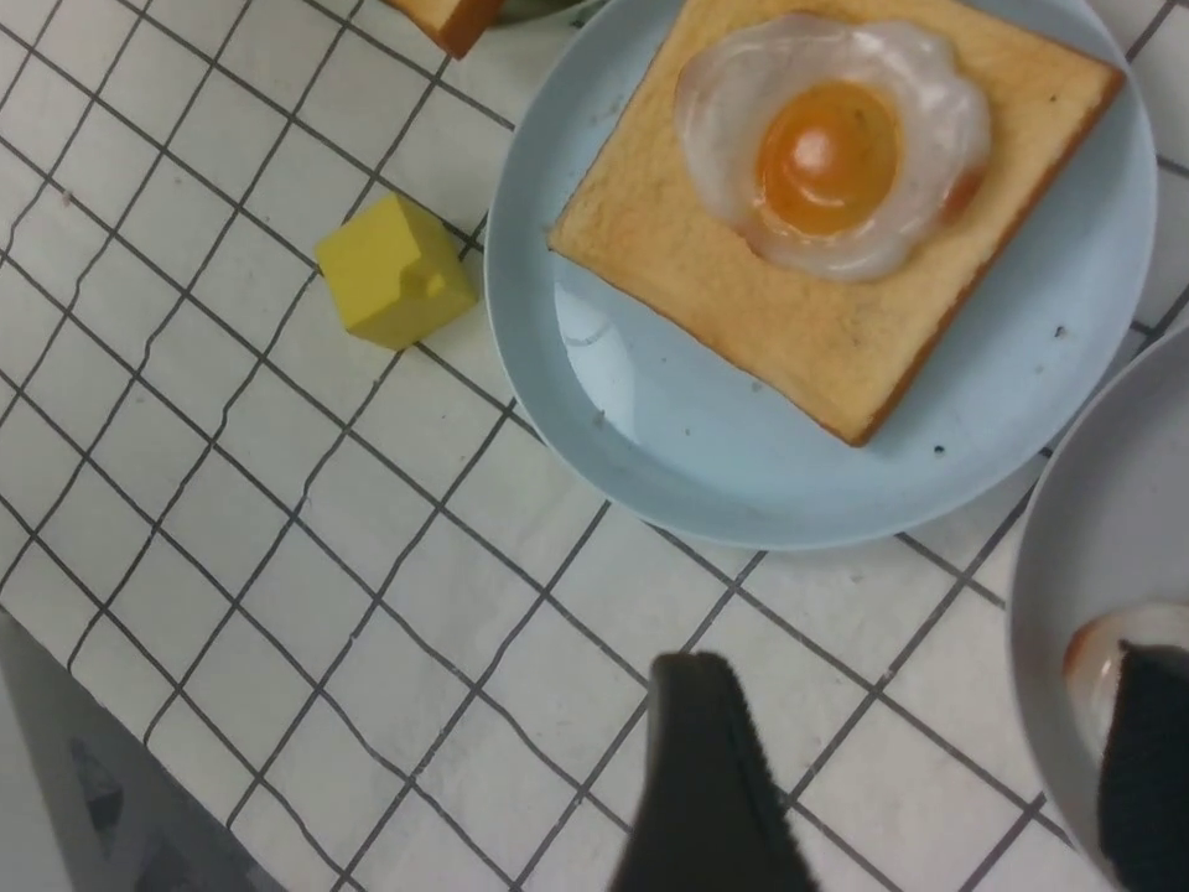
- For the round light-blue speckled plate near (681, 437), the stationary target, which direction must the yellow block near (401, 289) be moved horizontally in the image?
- right
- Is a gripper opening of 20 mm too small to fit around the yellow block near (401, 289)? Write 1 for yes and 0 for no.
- 1
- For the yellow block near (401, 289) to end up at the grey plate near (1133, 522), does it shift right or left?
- right
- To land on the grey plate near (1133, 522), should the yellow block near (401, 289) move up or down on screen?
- down
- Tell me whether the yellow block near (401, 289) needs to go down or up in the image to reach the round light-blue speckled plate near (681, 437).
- down
